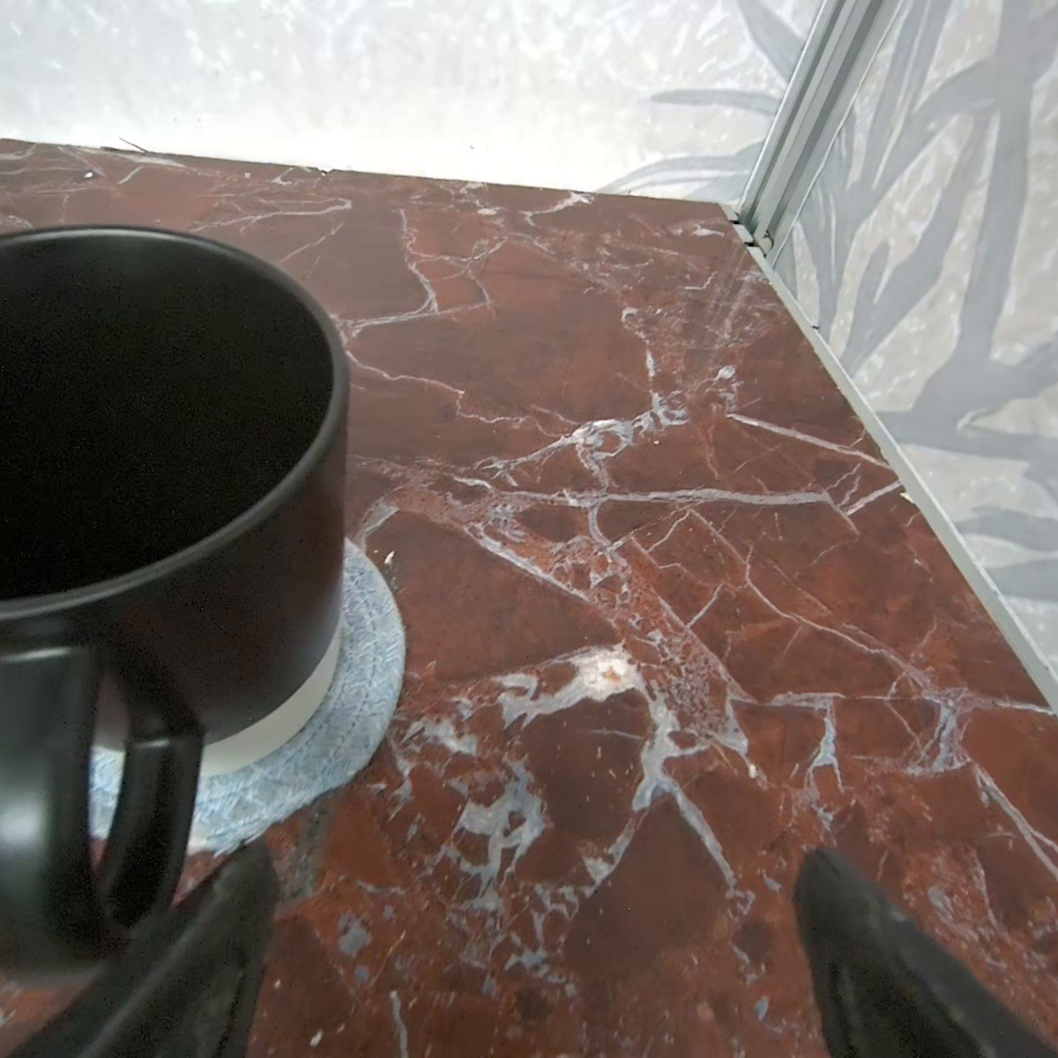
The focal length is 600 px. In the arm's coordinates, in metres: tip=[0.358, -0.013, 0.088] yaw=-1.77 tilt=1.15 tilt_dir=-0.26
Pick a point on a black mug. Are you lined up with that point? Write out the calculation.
Black mug: pixel (29, 450)
Spot straight below the gripper: (479, 943)
Offset right in the image ~ -0.111 m
Offset up in the image ~ 0.080 m
Image right, in the arm's axes = (cos(yaw), sin(yaw)) = (cos(-1.77), sin(-1.77)) = (-0.198, -0.980)
Image up, in the arm's axes = (-sin(yaw), cos(yaw)) = (0.980, -0.198)
Move = offset right * image right + offset up * image up = -0.111 * (-0.198, -0.980) + 0.080 * (0.980, -0.198) = (0.100, 0.093) m
New position = tip + move = (0.358, -0.013) + (0.100, 0.093) = (0.458, 0.080) m
Distance to move = sqrt(0.100**2 + 0.093**2) = 0.137 m
Lined up (within 0.02 m)? 0.137 >= 0.02, so no
